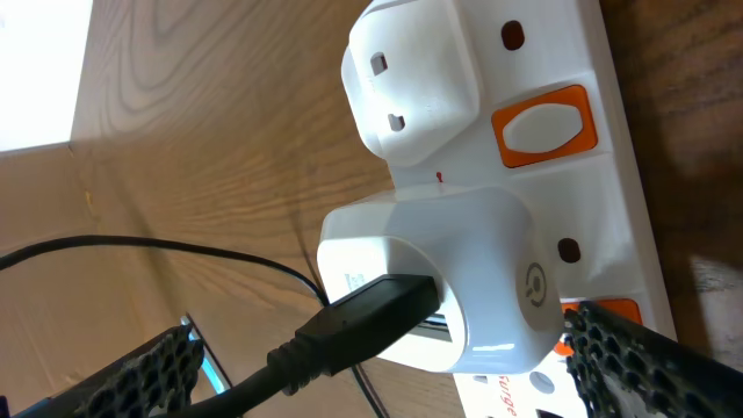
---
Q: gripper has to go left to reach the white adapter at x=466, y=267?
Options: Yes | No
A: No
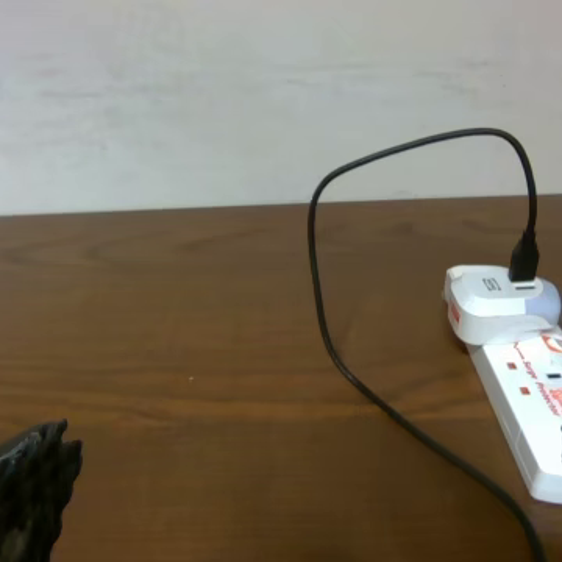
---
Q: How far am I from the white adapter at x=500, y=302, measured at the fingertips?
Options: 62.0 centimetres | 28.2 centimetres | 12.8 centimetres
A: 28.2 centimetres
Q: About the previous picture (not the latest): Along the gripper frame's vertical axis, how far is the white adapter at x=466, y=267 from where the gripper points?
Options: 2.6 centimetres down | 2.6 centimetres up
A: 2.6 centimetres up
